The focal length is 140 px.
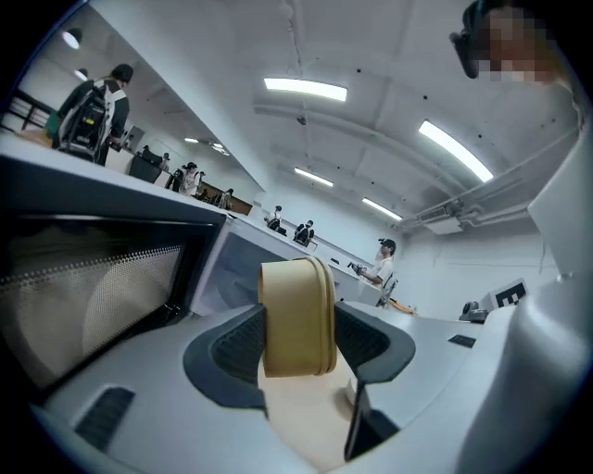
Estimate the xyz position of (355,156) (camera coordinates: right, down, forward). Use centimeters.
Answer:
(138.9, -189.2, 299.1)

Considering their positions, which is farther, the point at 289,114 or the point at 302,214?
the point at 302,214

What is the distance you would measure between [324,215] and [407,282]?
3.46 meters

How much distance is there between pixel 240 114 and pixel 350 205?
4316 mm

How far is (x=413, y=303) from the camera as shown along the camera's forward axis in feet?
8.86

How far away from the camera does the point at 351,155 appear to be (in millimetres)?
3035

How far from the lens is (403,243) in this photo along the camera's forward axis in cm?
439.0

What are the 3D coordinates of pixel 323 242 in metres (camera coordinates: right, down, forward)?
(0.912, 0.265, 4.871)

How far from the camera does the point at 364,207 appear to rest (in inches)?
178.65

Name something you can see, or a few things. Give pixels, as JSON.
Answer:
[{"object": "container", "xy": [297, 315]}, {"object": "dark door", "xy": [82, 297]}]

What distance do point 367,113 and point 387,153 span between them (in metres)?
0.84

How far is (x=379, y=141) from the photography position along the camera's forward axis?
86.71 inches

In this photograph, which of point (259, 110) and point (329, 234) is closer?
point (259, 110)

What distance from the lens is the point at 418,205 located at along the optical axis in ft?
10.33

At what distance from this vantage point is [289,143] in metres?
3.63

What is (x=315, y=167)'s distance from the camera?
406.4 cm

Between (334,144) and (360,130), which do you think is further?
(334,144)

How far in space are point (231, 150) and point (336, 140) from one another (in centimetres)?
246.8
